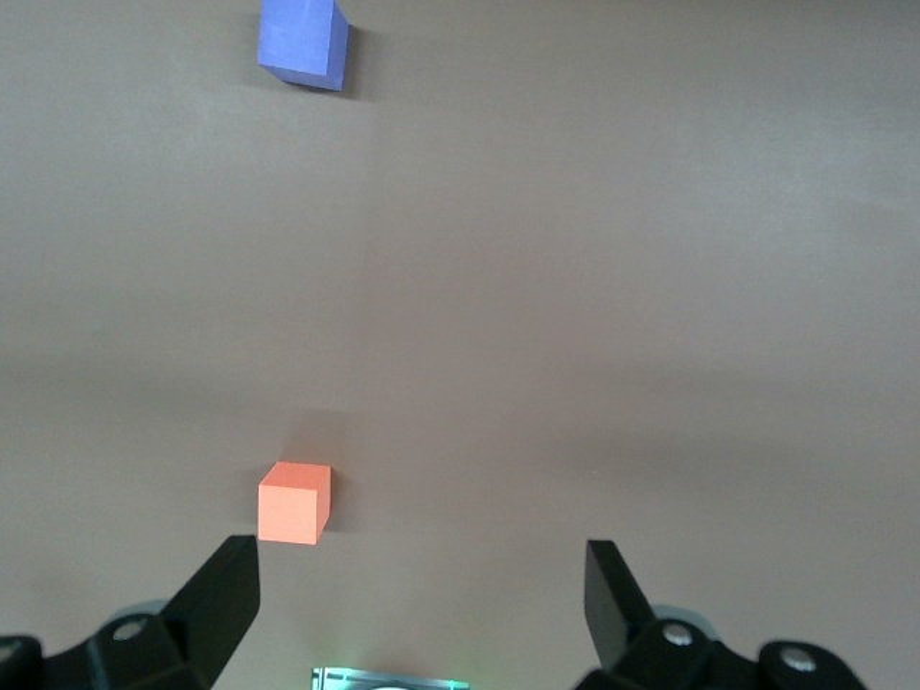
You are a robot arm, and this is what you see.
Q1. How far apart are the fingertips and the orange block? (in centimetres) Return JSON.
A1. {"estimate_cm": 44.3}

